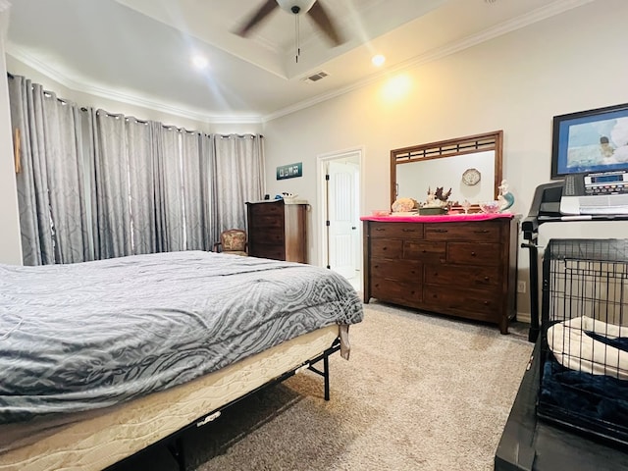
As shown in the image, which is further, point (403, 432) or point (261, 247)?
point (261, 247)

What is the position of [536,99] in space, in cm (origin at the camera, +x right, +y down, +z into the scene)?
(206, -126, 275)

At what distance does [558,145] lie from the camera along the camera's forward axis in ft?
8.59

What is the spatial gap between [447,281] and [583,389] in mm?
1528

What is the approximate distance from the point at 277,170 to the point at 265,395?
4114mm

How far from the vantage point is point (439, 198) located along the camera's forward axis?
331 centimetres

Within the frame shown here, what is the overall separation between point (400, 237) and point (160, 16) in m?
3.13

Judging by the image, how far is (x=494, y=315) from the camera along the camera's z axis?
265 cm

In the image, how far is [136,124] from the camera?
431cm

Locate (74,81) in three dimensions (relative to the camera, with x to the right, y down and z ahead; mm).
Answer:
(-3056, -1956, 3779)

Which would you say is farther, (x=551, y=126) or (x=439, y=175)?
(x=439, y=175)

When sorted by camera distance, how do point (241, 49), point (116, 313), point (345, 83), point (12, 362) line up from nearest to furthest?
point (12, 362), point (116, 313), point (241, 49), point (345, 83)

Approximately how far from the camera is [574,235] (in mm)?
2664

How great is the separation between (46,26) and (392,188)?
3871mm

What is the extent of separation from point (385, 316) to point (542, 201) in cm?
171

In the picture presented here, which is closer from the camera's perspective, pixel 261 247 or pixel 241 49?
pixel 241 49

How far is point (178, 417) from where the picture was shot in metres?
1.05

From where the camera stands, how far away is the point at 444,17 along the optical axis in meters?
2.70

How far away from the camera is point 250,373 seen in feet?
4.17

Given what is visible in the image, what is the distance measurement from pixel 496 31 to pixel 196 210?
4.55 m

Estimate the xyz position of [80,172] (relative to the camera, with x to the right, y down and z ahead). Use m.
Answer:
(-2.93, -0.80, 3.73)

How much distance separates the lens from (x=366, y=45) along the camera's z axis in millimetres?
3109

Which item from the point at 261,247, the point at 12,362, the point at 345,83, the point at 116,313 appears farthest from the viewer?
the point at 261,247
